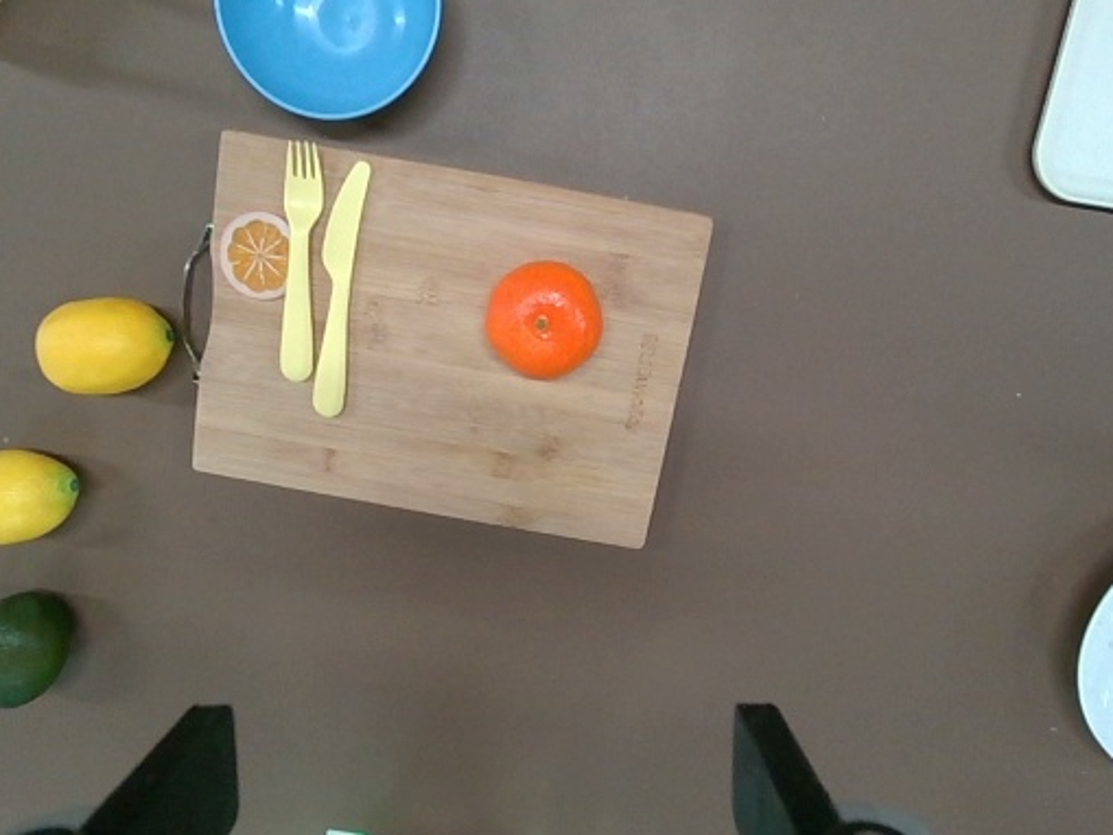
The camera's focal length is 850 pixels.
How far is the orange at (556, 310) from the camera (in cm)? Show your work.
Actual size ≈ 7.3 cm
Edges: (496, 351), (593, 286)
Apparent size = √((593 − 496)² + (351 − 286)²) = 117 px
Depth = focal length × actual size ÷ apparent size = 850 × 7.3 ÷ 117 = 53.0 cm
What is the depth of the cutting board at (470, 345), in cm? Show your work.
Actual size ≈ 32.4 cm
Edges: (212, 300), (679, 382)
Apparent size = √((679 − 212)² + (382 − 300)²) = 474 px
Depth = focal length × actual size ÷ apparent size = 850 × 32.4 ÷ 474 = 58.1 cm
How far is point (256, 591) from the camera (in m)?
0.633
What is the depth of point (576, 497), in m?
0.603
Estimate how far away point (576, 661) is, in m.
0.642
